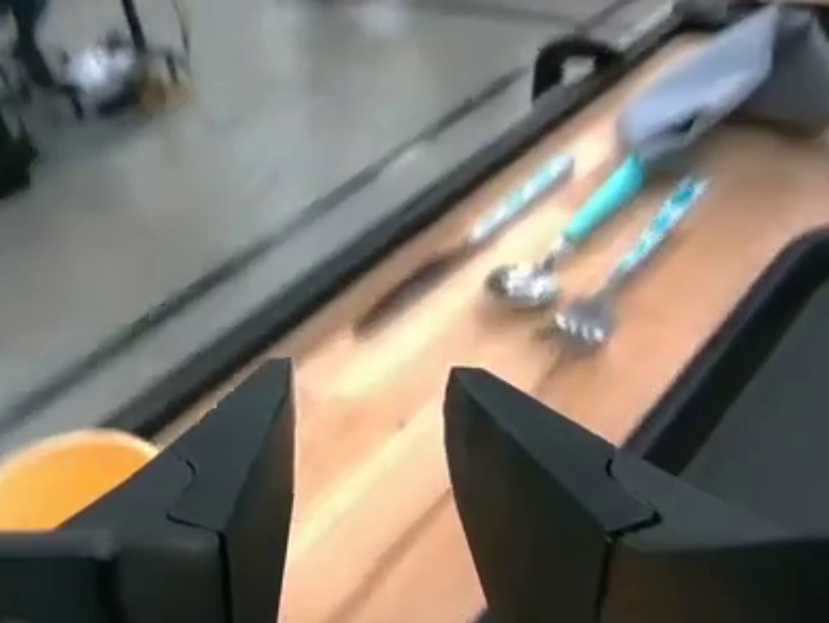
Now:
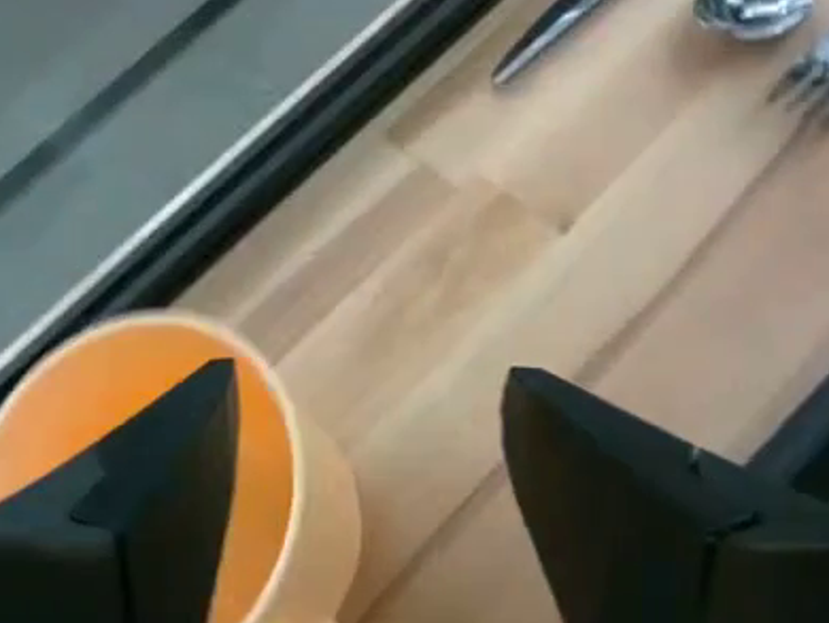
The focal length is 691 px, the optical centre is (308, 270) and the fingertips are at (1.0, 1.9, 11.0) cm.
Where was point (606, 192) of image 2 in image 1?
[430, 403]
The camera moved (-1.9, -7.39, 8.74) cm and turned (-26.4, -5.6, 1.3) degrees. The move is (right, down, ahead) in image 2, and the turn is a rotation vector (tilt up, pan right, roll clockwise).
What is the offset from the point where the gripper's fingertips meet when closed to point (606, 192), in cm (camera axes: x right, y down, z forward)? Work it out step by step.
Same point in image 1: (430, 403)
Lens distortion: small
With the camera's turn undone = (430, 403) rotated by (26.4, 5.6, -1.3) degrees = (505, 74)
Parallax in y = 74 - 192 = -118 px
Pixels from centre = 74 - 270 = -196 px
Depth = (focal length * move down - pixels from centre * move ahead) / parallax = (691 * (-7.39) - (-196) * 8.74) / (-118) = (-5106.49 - (-1713.04)) / (-118) = -3393.45 / (-118) = 28.8 cm
Right of the camera = (x - centre x) * depth / focal length = (606 - 308) * 28.8 / 691 = 12.4 cm
Down from the camera = (y - centre y) * depth / focal length = (192 - 270) * 28.8 / 691 = -3.3 cm
Offset = (right, down, depth) - fingertips = (12.4, -3.3, 28.8) - (1.0, 1.9, 11.0) = (11.4, -5.2, 17.8) cm
If I closed now, would that point be between the fingertips? no
